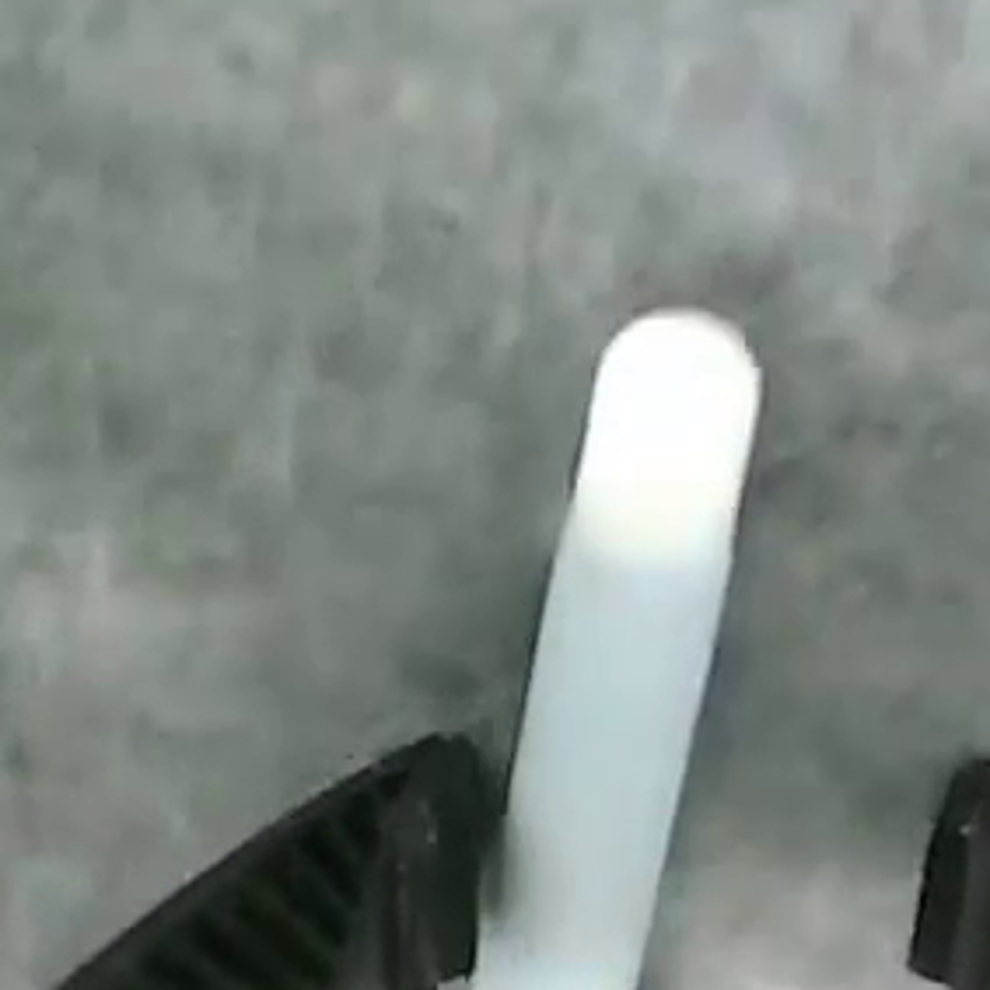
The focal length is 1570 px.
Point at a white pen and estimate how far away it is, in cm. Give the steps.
Pixel: (634, 641)
Edge pixels: (502, 834), (664, 862)
Span in pixels = √((664 − 502)² + (862 − 834)²) = 164 px
Real span ≈ 1.3 cm
Distance = focal length × real span ÷ span in pixels = 1570 × 1.3 ÷ 164 = 12.4 cm
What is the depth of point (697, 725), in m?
0.13
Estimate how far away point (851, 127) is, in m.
0.12
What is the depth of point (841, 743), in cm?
12.7
